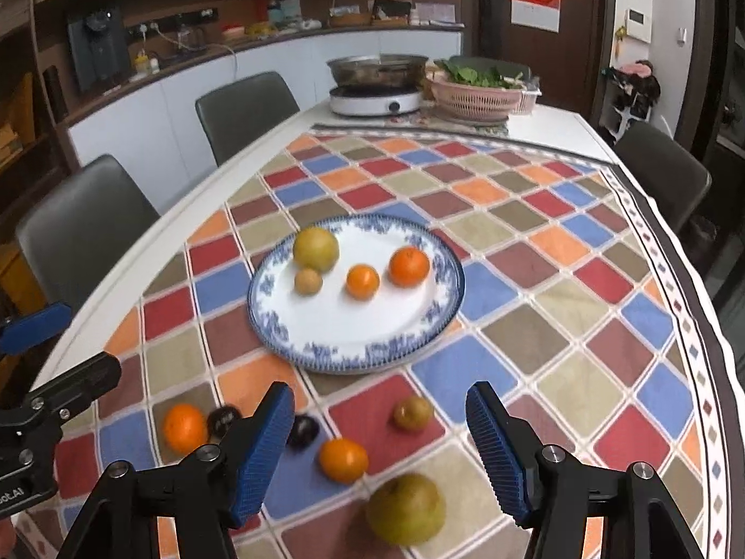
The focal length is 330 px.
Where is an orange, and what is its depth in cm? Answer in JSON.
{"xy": [343, 458], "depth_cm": 19.8}
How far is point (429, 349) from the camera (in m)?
0.285
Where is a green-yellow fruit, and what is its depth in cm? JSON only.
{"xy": [316, 245], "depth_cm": 32.7}
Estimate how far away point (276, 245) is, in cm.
37.4
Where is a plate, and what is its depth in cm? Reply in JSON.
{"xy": [328, 331], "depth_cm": 29.8}
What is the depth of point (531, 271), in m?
0.347
